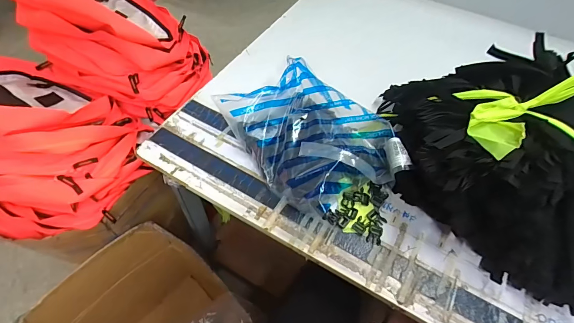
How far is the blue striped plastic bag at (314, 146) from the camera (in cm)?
58.9
